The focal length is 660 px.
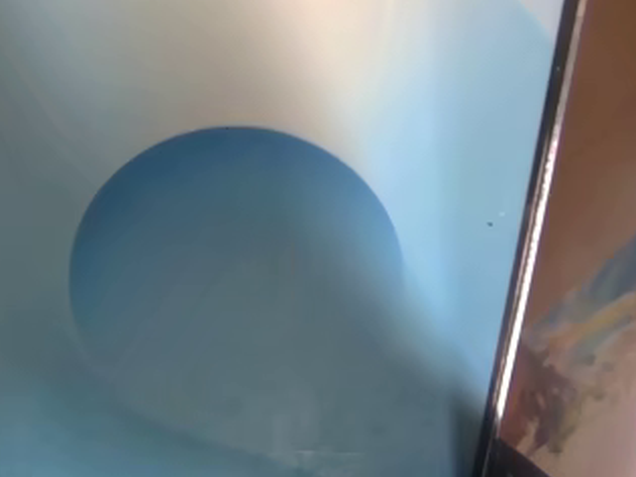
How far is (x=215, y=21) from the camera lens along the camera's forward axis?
0.069 metres

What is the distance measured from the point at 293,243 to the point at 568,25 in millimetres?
38

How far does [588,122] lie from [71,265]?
2.890 ft

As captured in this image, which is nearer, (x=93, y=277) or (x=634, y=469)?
(x=93, y=277)

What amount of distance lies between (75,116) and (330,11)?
3.0 cm

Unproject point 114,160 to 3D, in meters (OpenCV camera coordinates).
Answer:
(-0.023, -0.009, 0.073)

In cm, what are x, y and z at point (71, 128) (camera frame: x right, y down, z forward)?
(-2.8, -1.2, 7.1)

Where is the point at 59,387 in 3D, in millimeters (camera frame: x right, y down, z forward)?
(-33, 19, 81)

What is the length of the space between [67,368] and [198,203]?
0.028m

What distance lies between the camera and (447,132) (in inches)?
2.98

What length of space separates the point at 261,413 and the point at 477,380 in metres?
0.028

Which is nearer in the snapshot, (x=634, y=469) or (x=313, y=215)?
(x=313, y=215)

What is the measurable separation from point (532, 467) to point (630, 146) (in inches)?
34.57

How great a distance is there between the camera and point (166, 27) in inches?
2.72

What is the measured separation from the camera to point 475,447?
9.0 centimetres

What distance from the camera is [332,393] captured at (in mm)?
85

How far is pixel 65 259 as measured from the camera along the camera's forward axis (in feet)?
0.248

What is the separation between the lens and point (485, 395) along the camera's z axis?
87 mm

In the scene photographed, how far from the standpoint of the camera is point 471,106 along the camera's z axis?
0.075m

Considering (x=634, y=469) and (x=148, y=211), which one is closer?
(x=148, y=211)

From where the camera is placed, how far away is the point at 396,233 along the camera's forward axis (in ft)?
0.260
